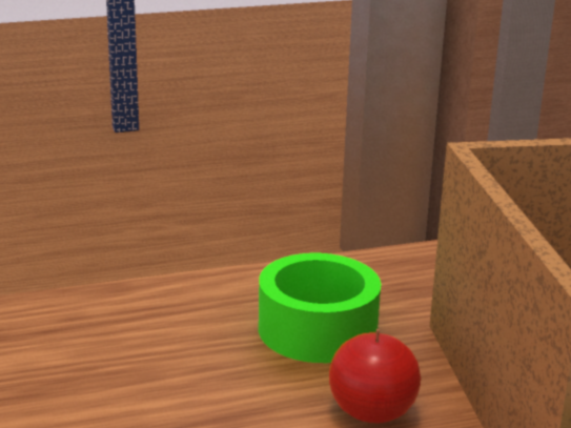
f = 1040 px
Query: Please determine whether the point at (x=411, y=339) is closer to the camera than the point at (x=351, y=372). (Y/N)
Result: N
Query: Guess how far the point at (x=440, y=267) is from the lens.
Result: 86.7 centimeters
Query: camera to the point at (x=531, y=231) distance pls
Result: 69.0 centimeters
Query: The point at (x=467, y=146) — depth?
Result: 82.7 centimeters
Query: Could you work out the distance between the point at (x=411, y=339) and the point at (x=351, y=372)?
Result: 14.8 centimeters
